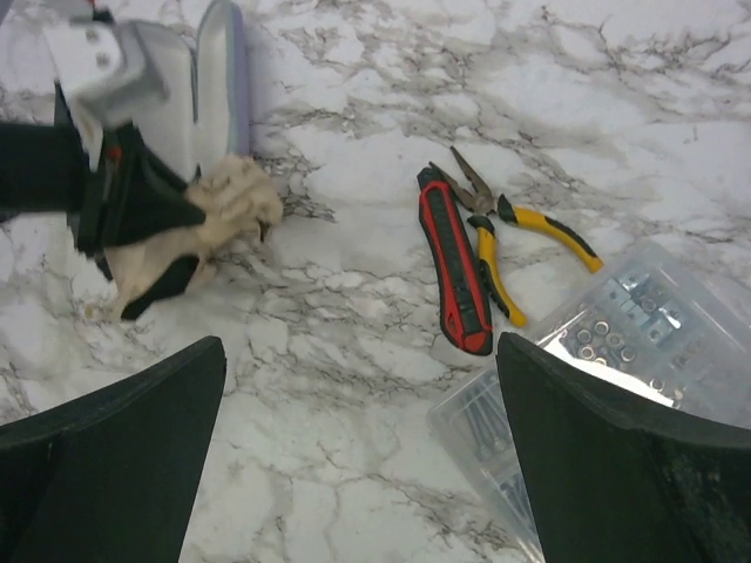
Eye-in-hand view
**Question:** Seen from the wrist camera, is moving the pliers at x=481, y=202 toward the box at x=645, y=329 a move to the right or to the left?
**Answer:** Right.

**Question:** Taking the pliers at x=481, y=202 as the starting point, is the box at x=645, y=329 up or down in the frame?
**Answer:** Down.

